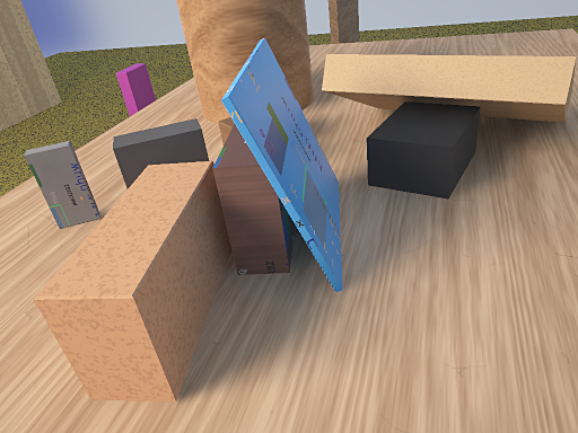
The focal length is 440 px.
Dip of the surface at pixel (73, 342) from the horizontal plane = 90°
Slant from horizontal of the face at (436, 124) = 0°
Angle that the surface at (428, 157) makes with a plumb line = 0°
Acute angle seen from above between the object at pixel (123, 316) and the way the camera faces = 11°
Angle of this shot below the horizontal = 32°
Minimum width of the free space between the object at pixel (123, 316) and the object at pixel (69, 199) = 8.7 cm
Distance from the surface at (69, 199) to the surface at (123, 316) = 19.8 cm
